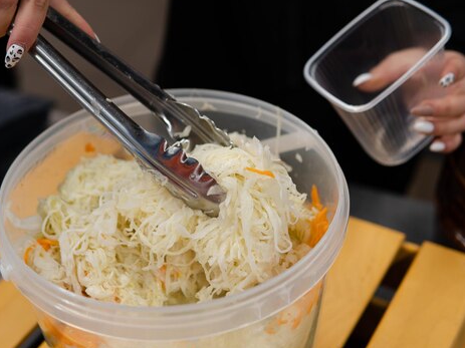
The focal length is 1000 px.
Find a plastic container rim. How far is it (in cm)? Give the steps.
Position in the image: (167, 311)
Edges: (1, 263), (347, 218)
Span in pixels = sqrt((347 - 1)**2 + (263 - 218)**2) = 349 px
True span ~ 20.1 cm
Depth = focal length * true span / span in pixels = 1000 * 20.1 / 349 = 57.6 cm
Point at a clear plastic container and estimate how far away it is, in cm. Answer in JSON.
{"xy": [405, 83], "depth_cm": 73.7}
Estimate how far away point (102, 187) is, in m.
0.674
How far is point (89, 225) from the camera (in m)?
0.627
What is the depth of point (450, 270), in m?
0.758
